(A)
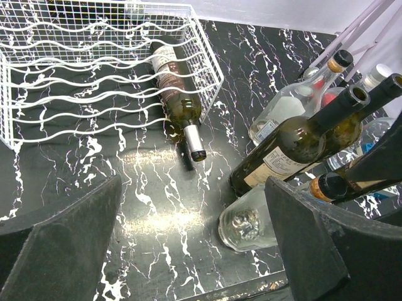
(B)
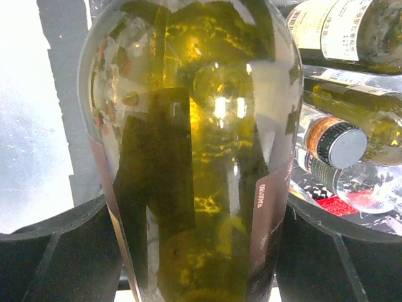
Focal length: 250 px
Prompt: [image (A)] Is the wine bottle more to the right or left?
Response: Right

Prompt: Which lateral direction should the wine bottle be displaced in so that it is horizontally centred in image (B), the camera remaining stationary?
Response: Left

